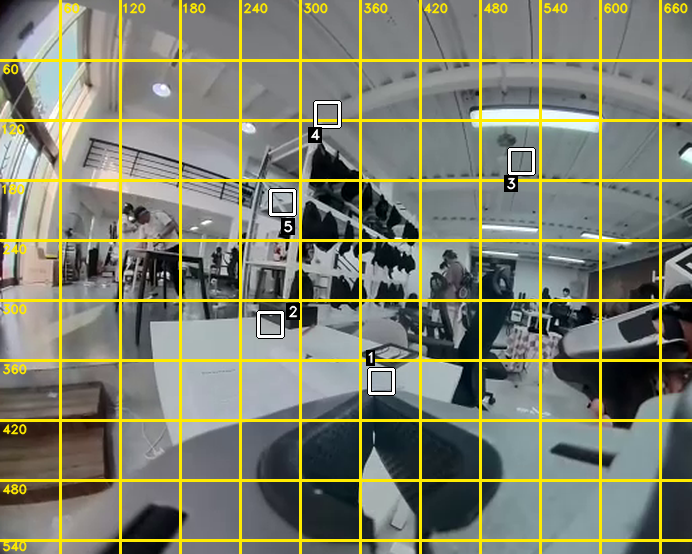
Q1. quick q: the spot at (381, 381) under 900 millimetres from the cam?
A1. yes

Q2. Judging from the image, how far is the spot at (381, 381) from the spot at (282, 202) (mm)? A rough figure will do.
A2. 1282 millimetres

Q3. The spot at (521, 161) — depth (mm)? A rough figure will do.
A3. 2006 millimetres

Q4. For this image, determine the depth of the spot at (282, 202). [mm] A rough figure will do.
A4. 1311 millimetres

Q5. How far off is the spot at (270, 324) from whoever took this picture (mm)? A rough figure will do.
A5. 733 millimetres

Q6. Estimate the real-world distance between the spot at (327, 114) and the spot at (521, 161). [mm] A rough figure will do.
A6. 2636 millimetres

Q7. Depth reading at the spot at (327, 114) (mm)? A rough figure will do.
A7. 1870 millimetres

